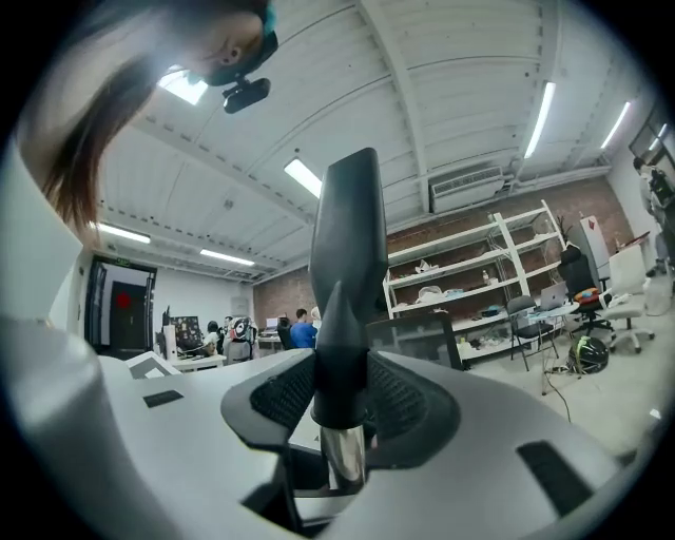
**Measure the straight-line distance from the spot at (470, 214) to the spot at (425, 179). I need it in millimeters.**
1380 millimeters

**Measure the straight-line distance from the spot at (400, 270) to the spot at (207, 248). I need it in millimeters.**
4180 millimeters

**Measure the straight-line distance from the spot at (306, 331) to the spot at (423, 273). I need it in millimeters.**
2160 millimeters

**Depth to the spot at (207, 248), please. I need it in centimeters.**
289.9 centimeters

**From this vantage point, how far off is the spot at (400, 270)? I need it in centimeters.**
309.9 centimeters

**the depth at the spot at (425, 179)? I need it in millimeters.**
2147 millimeters

